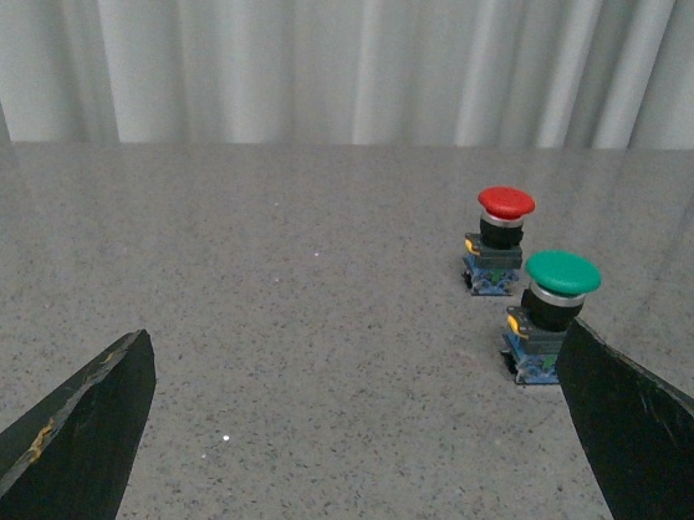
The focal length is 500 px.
Compared with the jaws, the green-capped button at [549, 317] is off to the right.
Counting only the direction the gripper points, the green-capped button at [549, 317] is ahead of the jaw tips by 13.6 cm.
